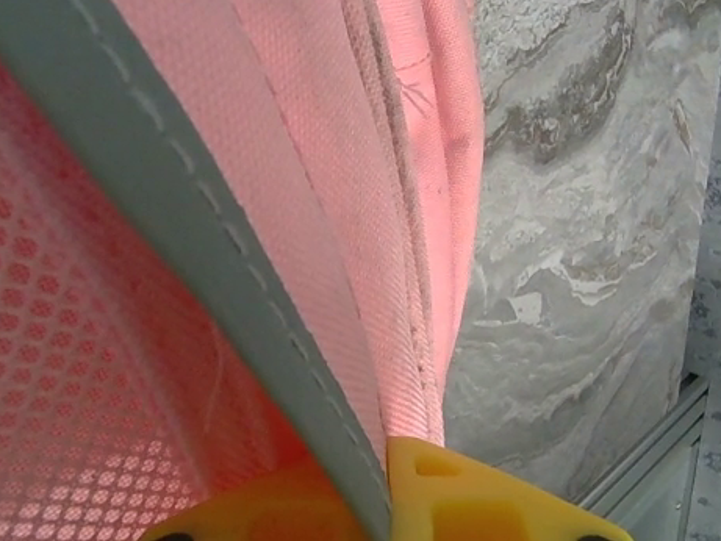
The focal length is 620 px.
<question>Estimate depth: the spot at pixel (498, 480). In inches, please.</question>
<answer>approximately 3.0 inches</answer>
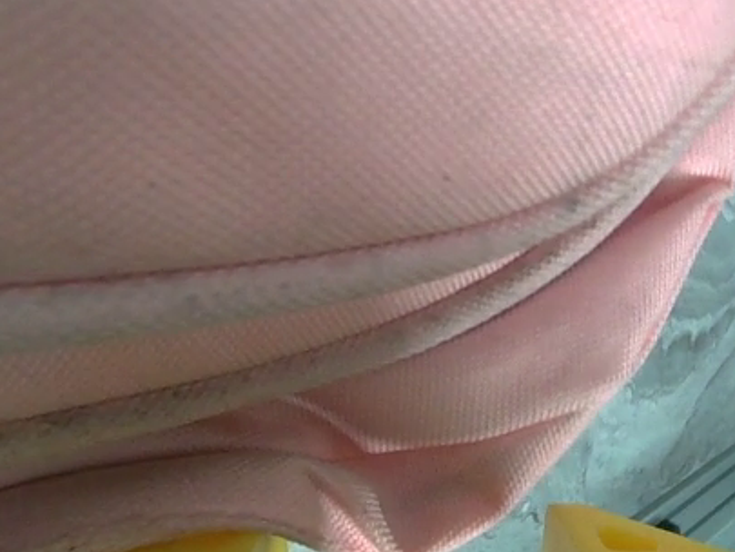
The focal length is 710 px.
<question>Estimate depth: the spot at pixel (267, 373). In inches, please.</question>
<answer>approximately 2.9 inches</answer>
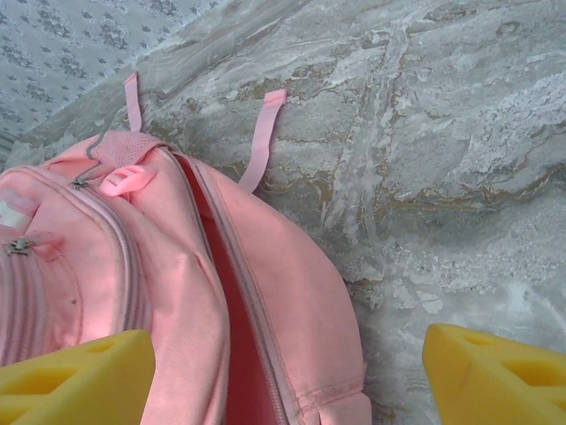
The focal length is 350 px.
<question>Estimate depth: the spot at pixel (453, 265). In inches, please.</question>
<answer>approximately 8.4 inches</answer>
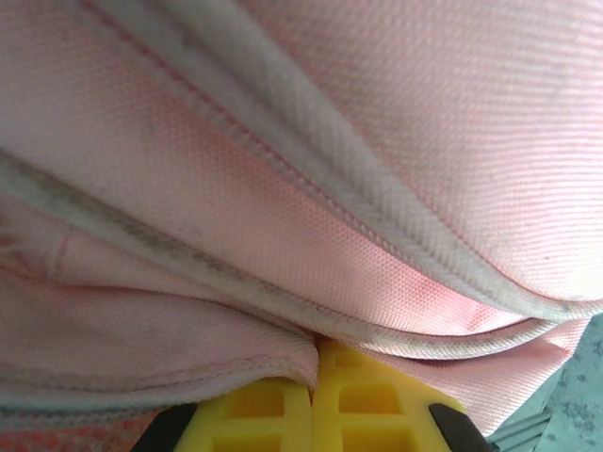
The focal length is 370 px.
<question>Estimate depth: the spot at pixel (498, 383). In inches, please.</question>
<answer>approximately 4.0 inches</answer>
